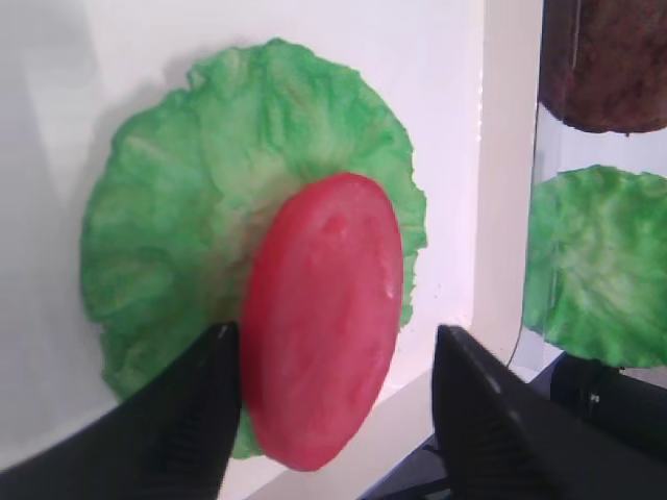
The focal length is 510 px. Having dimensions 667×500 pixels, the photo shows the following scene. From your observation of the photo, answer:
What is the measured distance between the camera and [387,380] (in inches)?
9.39

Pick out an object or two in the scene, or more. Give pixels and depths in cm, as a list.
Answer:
- lettuce [210, 199]: 12.9 cm
- tomato slice [325, 314]: 12.8 cm

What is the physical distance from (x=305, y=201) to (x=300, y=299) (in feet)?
0.077

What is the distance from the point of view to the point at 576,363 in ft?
1.552

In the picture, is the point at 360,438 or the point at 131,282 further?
the point at 360,438

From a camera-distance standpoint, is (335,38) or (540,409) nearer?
(540,409)

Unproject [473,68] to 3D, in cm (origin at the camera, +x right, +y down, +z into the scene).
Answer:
(6.4, -7.3, 23.6)

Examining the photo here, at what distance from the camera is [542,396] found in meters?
0.085

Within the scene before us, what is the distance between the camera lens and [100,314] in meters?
0.115

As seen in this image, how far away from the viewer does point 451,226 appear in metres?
0.251

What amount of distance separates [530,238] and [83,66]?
9.80 inches

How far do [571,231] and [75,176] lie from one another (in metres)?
0.264

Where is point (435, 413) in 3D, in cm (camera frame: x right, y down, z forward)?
(2.3, 4.3, 11.8)

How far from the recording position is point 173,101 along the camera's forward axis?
4.53 inches

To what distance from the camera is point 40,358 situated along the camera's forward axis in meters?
0.124

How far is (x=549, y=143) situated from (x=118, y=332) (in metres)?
0.235

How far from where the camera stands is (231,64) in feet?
0.420

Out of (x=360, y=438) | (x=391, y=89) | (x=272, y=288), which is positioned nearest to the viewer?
(x=272, y=288)
